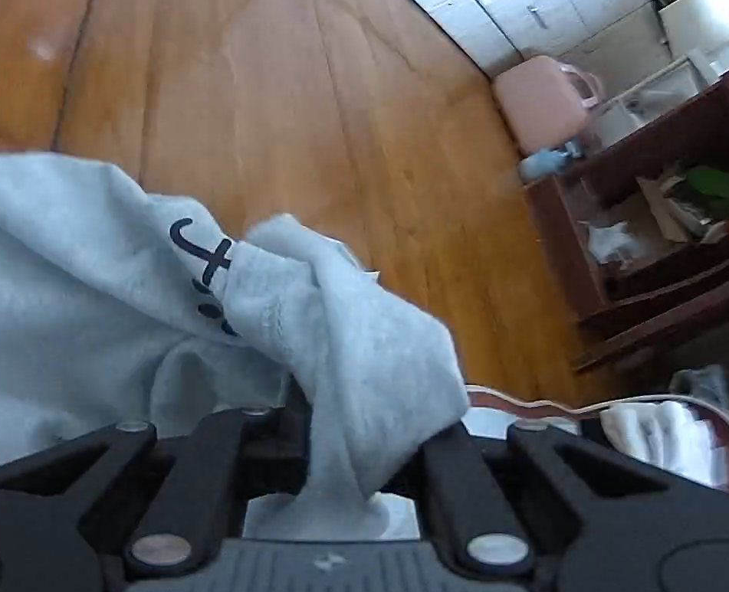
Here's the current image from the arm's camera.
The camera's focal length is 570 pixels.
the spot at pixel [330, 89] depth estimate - 0.654 meters
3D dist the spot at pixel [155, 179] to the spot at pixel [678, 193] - 1.347 meters
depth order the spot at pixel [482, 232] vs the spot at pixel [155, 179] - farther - the spot at pixel [482, 232]
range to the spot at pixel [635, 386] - 1.250 meters
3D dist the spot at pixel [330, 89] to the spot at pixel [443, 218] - 0.233 meters
